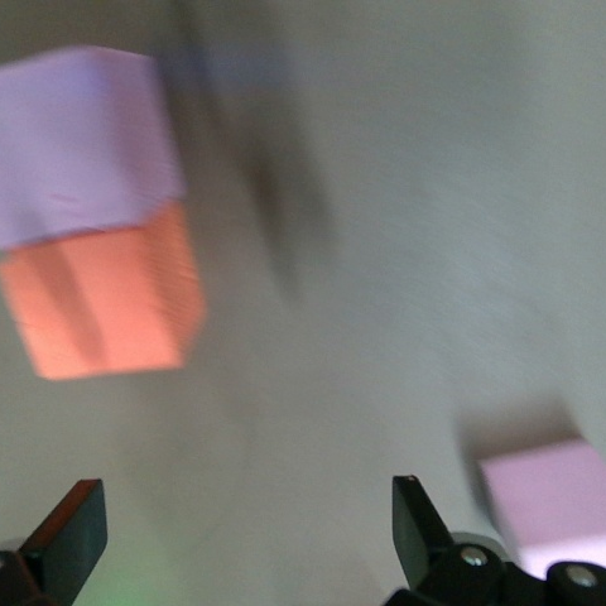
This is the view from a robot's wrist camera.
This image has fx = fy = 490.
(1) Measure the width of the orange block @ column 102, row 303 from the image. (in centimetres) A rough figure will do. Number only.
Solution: 6
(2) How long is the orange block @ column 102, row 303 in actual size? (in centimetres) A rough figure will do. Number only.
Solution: 9
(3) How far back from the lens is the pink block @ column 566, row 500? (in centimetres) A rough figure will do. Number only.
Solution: 24
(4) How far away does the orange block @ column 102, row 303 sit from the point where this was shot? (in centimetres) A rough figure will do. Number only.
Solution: 19
